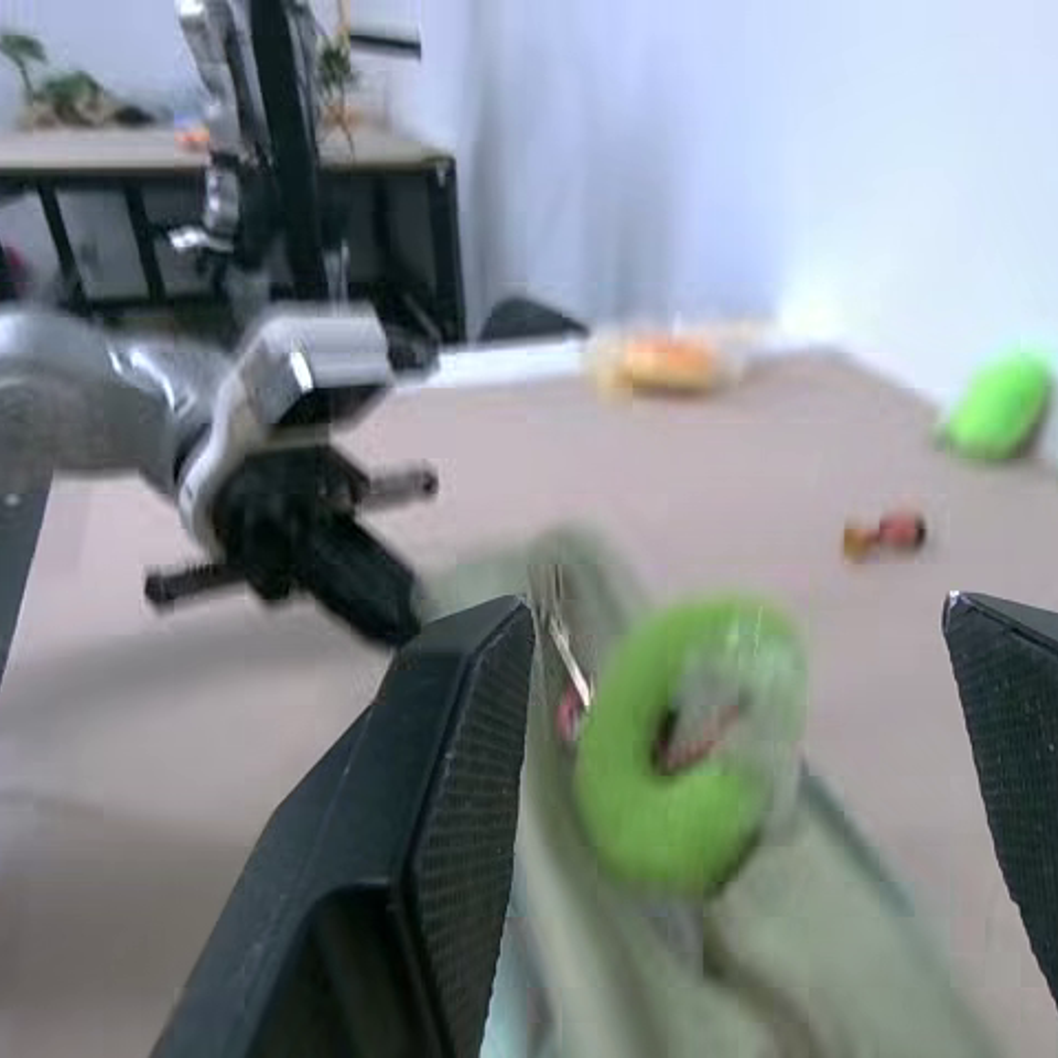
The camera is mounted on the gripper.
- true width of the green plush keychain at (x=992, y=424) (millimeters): 65
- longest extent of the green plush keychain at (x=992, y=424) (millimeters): 102
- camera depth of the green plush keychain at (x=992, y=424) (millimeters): 745
